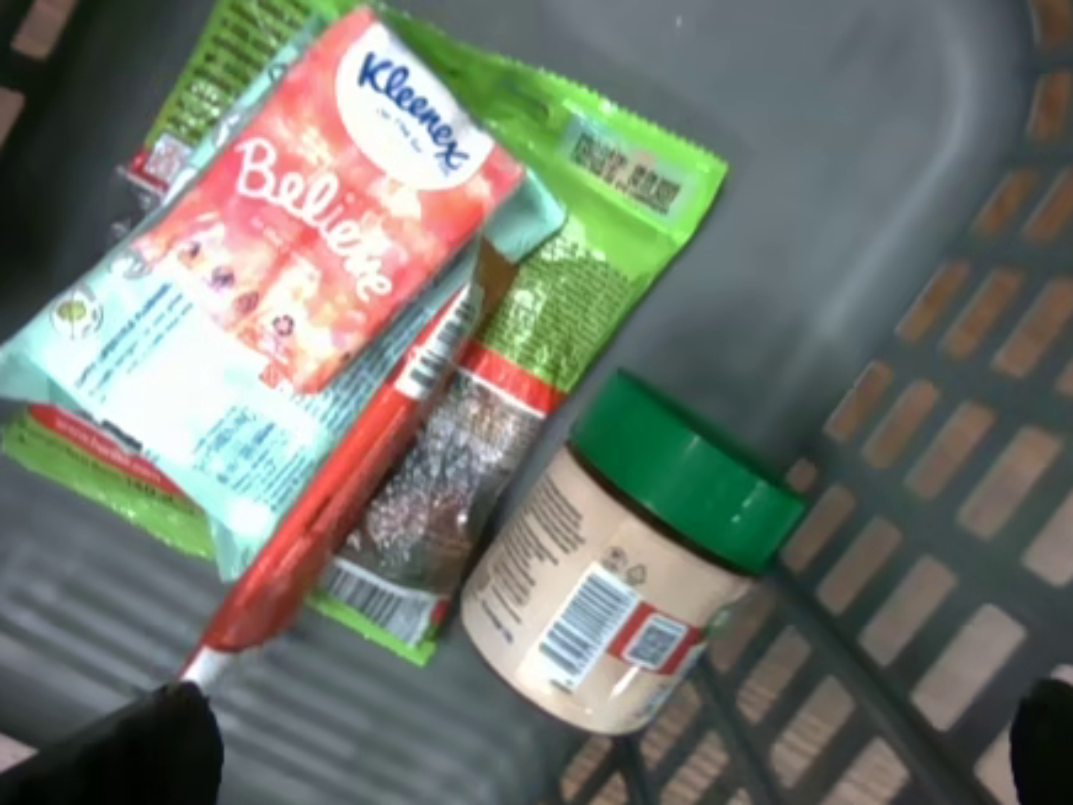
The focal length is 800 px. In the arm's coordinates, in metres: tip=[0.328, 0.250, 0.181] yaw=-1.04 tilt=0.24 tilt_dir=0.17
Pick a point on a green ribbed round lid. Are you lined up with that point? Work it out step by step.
Green ribbed round lid: at (663, 454)
Where the gripper would land: (578, 472)
Error right in the image ≈ 0.020 m
Error up in the image ≈ 0.007 m
Image right, in the arm's axes = (cos(yaw), sin(yaw)) = (cos(-1.04), sin(-1.04)) = (0.506, -0.862)
Image up, in the arm's axes = (-sin(yaw), cos(yaw)) = (0.862, 0.506)
Move = error right * image right + error up * image up = 0.020 * (0.506, -0.862) + 0.007 * (0.862, 0.506) = (0.016, -0.014) m
Target = tip + move = (0.328, 0.250) + (0.016, -0.014) = (0.344, 0.236) m
Distance to move = sqrt(0.016^2 + (-0.014)^2) = 0.021 m
Lined up (within 0.02 m)? 0.021 >= 0.02, so no
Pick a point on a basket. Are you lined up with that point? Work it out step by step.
Basket: at (1037, 276)
Where the gripper would land: (578, 472)
Error right in the image ≈ 0.111 m
Error up in the image ≈ 0.049 m
Image right, in the arm's axes = (cos(yaw), sin(yaw)) = (cos(-1.04), sin(-1.04)) = (0.506, -0.862)
Image up, in the arm's axes = (-sin(yaw), cos(yaw)) = (0.862, 0.506)
Move = error right * image right + error up * image up = 0.111 * (0.506, -0.862) + 0.049 * (0.862, 0.506) = (0.098, -0.071) m
Target = tip + move = (0.328, 0.250) + (0.098, -0.071) = (0.426, 0.179) m
Distance to move = sqrt(0.098^2 + (-0.071)^2) = 0.121 m
Lined up (within 0.02 m)? 0.121 >= 0.02, so no
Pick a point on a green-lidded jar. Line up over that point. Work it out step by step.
Green-lidded jar: at (653, 523)
Where the gripper would land: (578, 472)
Error right in the image ≈ 0.018 m
Error up in the image ≈ -0.011 m
Image right, in the arm's axes = (cos(yaw), sin(yaw)) = (cos(-1.04), sin(-1.04)) = (0.506, -0.862)
Image up, in the arm's axes = (-sin(yaw), cos(yaw)) = (0.862, 0.506)
Move = error right * image right + error up * image up = 0.018 * (0.506, -0.862) + (-0.011) * (0.862, 0.506) = (0.000, -0.021) m
Target = tip + move = (0.328, 0.250) + (0.000, -0.021) = (0.328, 0.229) m
Distance to move = sqrt(0.000^2 + (-0.021)^2) = 0.021 m
Already lined up (within 0.02 m)? 0.021 >= 0.02, so no
